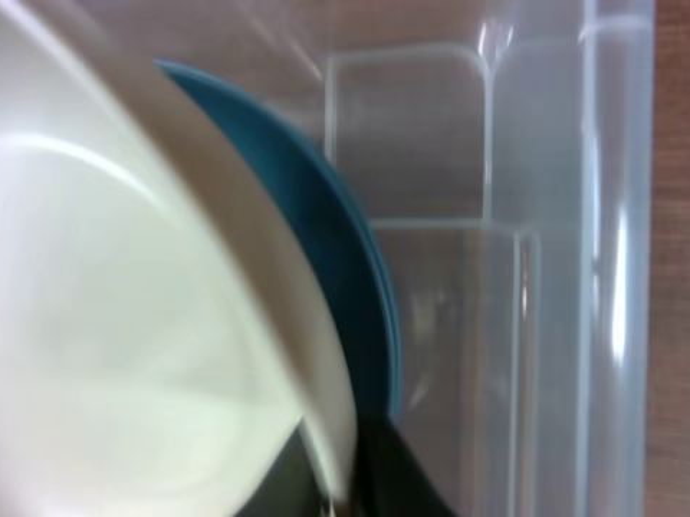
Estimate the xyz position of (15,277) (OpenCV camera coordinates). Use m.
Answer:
(-0.093, 0.005, 0.133)

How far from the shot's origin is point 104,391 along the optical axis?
133mm

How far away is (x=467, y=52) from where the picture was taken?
0.192 m

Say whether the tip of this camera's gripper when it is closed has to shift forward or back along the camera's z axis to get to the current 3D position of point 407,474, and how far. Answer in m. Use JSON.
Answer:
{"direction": "back", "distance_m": 0.031}

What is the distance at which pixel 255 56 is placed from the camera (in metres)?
0.218

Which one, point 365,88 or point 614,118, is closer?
point 614,118

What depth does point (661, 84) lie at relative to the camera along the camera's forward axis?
0.177 meters

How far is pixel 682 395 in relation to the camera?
0.576 feet

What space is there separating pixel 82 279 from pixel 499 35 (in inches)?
6.94

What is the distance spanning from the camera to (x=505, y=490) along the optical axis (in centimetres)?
19.0

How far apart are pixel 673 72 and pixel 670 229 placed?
61 millimetres

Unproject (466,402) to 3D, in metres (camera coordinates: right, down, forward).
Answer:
(0.051, 0.060, 0.193)

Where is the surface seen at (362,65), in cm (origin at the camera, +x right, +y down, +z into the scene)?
(0.8, -8.4, 20.3)

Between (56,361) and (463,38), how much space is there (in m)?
0.190

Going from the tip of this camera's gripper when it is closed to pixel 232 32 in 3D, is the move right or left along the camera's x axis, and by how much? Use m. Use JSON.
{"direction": "left", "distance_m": 0.055}

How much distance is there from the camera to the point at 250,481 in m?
0.123

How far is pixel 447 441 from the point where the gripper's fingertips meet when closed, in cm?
11.7

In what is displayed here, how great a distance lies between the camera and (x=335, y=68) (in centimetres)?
20.6

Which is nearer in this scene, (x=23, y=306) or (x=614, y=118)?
(x=23, y=306)

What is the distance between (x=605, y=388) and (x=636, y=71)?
125mm

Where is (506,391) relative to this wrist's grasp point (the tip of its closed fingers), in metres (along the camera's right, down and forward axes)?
(0.064, 0.020, 0.094)

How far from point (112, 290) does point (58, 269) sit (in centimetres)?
1.8

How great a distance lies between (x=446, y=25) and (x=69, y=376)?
192 millimetres

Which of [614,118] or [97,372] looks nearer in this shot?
[97,372]

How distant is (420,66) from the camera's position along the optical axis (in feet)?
0.644
